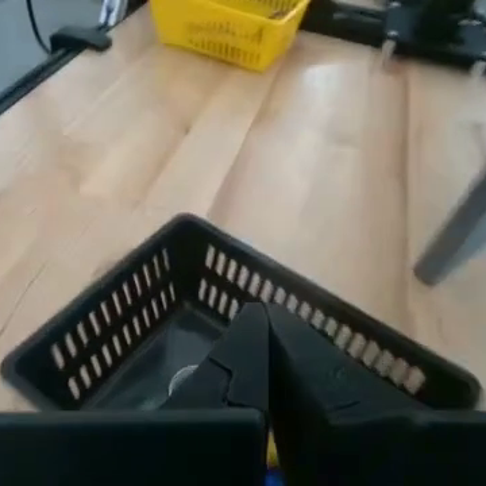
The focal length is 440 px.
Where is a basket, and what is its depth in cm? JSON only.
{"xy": [240, 31], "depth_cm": 43.1}
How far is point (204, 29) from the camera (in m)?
0.445
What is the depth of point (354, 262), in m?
0.288
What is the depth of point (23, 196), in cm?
29.8
